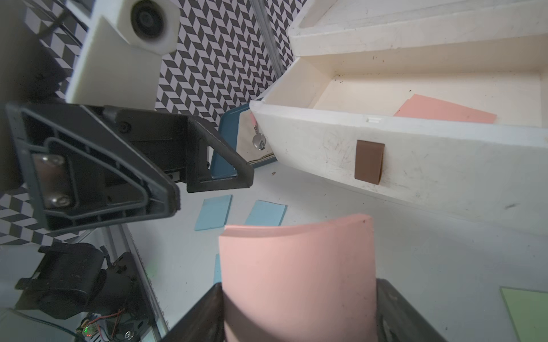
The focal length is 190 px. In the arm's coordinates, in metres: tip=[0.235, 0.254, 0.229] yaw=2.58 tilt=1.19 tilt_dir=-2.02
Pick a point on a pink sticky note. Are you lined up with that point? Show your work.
Pink sticky note: pixel (421, 107)
Spot straight below the gripper: (289, 287)
Offset right in the picture ≈ 0.128 m
Offset up in the picture ≈ 0.156 m
Picture right, in the arm's axes = (cos(yaw), sin(yaw)) = (cos(2.58), sin(2.58)) = (-0.846, 0.533)
Picture up, in the arm's axes = (-sin(yaw), cos(yaw)) = (-0.533, -0.846)
Move = offset right · picture right + offset up · picture up = 0.128 · (-0.846, 0.533) + 0.156 · (-0.533, -0.846) = (-0.191, -0.064) m
Target = tip + move = (0.235, 0.254) + (-0.191, -0.064) = (0.044, 0.190) m
Length of the move = √((-0.191)² + (-0.064)²) = 0.201 m
Lined up (within 0.02 m)? 0.201 ≥ 0.02, so no
